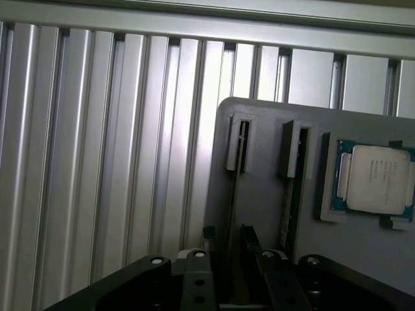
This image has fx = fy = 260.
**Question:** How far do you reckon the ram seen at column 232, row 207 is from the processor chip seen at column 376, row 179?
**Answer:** 9.2 cm

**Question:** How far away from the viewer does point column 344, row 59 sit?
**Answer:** 18.3 cm

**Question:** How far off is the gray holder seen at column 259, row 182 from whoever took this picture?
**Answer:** 17.4 cm

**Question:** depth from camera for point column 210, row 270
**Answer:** 9.3 cm

